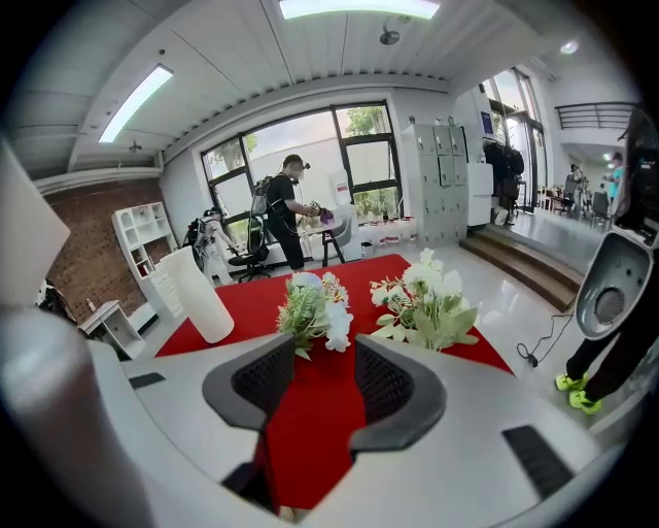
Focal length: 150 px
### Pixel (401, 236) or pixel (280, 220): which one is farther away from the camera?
pixel (401, 236)

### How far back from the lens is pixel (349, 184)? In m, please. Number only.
2.63

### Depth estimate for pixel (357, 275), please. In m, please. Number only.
0.50

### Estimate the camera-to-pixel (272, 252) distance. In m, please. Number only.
2.76

